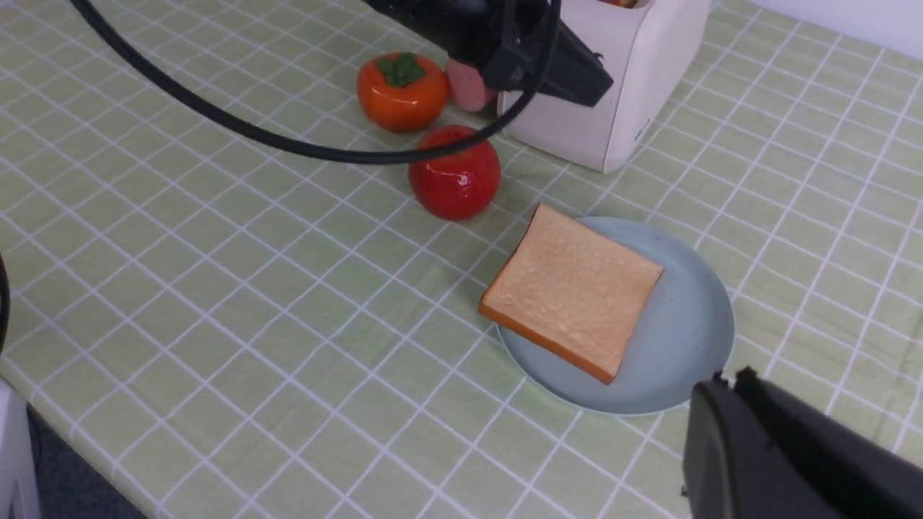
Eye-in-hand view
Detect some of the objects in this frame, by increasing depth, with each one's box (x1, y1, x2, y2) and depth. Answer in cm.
1. bread slice: [479, 205, 663, 384]; 49.7 cm
2. light blue plate: [500, 217, 735, 415]; 52.2 cm
3. red apple: [409, 125, 500, 221]; 55.2 cm

